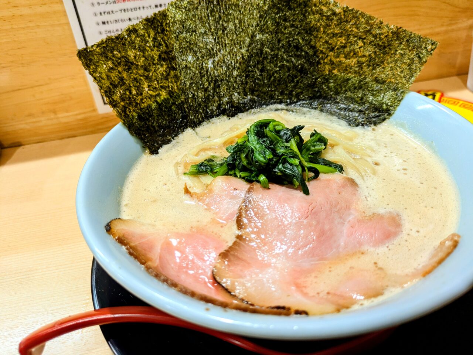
1. Work out how far the green spinach topping @ (272, 157) is from the pink pork slice @ (300, 243).
approx. 0.054 m
2. I'd like the distance from the camera to the green spinach topping @ (272, 157).
approx. 0.253 m
3. camera to the pink pork slice @ (300, 243) distance pls
approx. 0.218 m
4. So how far away from us is pixel (107, 290) in this picture?
approx. 0.228 m
